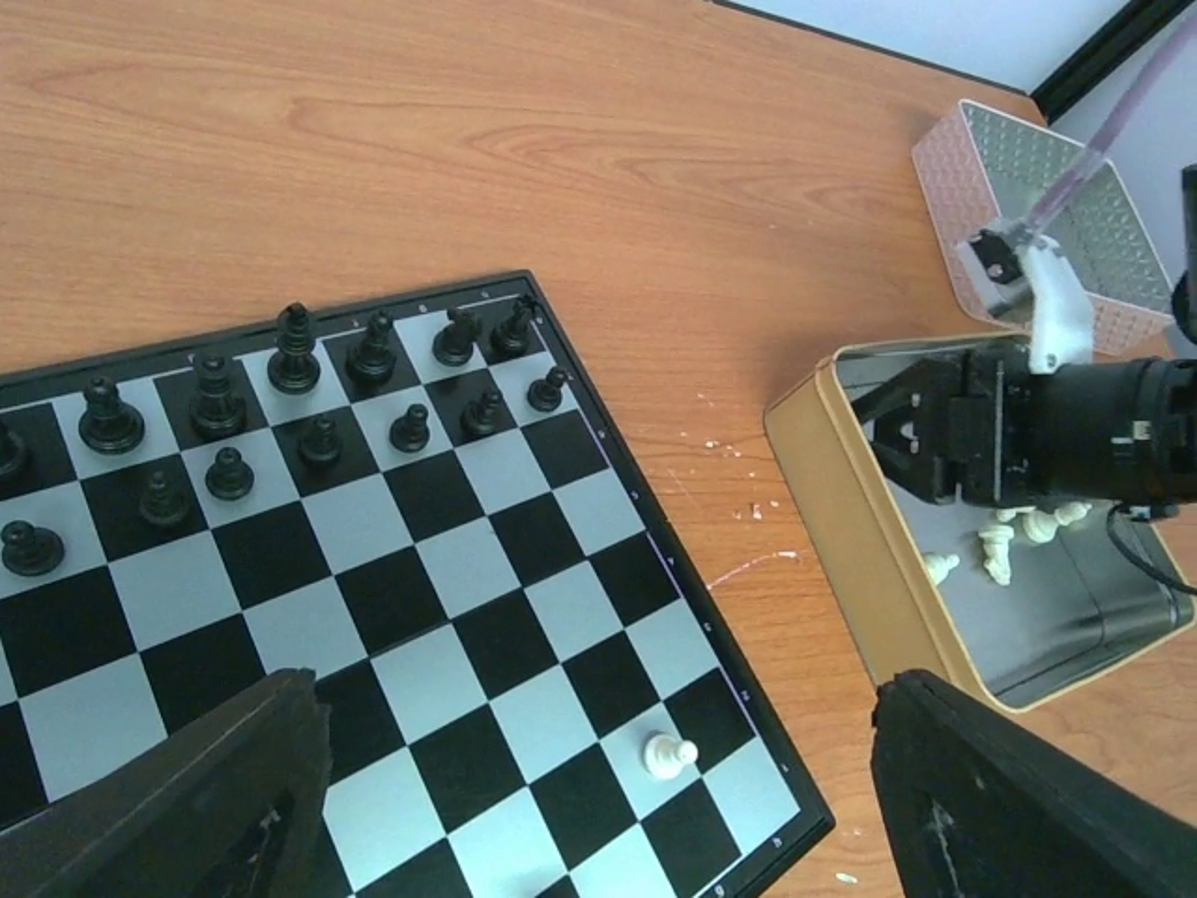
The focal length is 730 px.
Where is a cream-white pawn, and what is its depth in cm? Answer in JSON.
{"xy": [666, 753], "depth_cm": 27.0}
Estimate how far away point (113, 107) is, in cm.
32.7
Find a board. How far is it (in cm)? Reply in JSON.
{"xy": [492, 599], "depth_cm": 28.0}
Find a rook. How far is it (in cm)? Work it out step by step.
Pixel: (109, 425)
Endpoints: (83, 440), (127, 402)
Span in pixels = √((127 - 83)² + (440 - 402)²) = 58 px
Real span ≈ 1.9 cm
Distance = focal length × real span / span in pixels = 730 × 1.9 / 58 = 23.9 cm
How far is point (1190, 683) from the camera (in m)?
0.438
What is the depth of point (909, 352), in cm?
41.2
